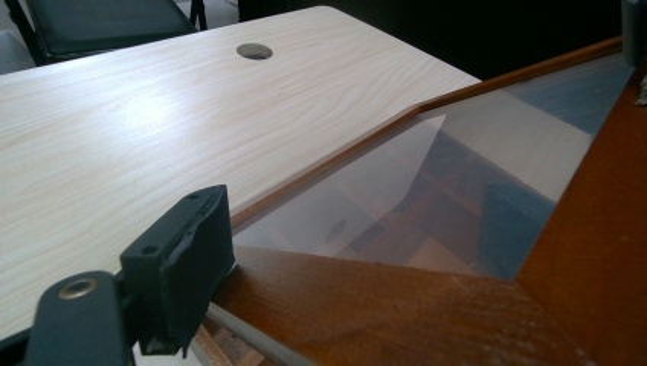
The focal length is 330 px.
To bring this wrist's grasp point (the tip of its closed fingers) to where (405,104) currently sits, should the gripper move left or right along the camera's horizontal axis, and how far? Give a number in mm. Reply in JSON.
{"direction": "right", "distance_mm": 97}

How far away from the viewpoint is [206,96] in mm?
373

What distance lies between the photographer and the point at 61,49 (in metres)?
0.810

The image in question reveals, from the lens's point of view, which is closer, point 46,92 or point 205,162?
point 205,162

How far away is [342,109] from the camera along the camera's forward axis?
40.1 centimetres

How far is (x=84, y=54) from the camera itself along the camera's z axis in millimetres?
839

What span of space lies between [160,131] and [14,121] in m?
0.125

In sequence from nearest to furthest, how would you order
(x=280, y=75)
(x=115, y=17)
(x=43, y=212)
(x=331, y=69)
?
(x=43, y=212) < (x=280, y=75) < (x=331, y=69) < (x=115, y=17)

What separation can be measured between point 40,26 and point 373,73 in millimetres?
908

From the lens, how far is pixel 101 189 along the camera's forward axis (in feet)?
0.872

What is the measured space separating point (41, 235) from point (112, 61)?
0.806 ft

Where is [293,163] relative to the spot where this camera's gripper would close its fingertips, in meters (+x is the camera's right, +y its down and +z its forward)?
(-0.039, -0.026, 0.208)

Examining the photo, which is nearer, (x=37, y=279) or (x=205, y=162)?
(x=37, y=279)

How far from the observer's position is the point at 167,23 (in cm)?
95.3

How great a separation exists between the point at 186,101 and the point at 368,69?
0.851 feet

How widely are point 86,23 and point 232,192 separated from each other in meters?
0.921

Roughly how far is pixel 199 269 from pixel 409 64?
1.688 ft

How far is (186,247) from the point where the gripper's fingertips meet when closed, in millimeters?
59

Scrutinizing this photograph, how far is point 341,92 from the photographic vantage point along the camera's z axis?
427 millimetres

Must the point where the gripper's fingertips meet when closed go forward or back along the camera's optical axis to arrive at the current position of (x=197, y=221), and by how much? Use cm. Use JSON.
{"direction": "back", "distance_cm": 3.8}

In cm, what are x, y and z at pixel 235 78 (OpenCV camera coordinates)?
(-10.9, -13.0, 40.9)

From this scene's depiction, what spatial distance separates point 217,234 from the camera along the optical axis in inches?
3.30

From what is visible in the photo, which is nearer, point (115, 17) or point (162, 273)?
point (162, 273)

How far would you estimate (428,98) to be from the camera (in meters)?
0.455

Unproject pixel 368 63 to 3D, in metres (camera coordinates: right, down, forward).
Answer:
(0.067, -0.180, 0.497)

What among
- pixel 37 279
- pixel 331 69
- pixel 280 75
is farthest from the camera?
pixel 331 69

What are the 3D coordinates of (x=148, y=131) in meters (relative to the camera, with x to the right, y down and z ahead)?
(-0.170, -0.050, 0.320)
